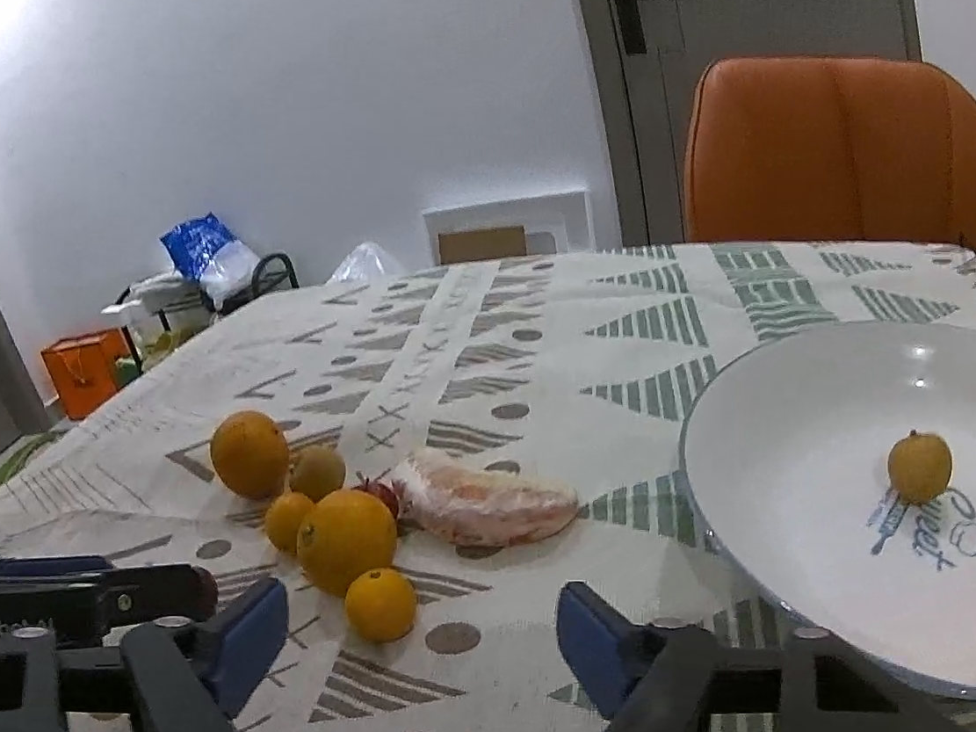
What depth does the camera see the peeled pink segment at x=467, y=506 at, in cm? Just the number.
24.1
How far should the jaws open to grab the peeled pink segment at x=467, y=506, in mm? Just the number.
31
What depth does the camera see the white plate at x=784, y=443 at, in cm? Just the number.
22.8
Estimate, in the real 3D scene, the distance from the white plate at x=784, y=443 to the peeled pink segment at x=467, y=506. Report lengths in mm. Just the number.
127
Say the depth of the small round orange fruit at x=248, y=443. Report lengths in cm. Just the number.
30.0
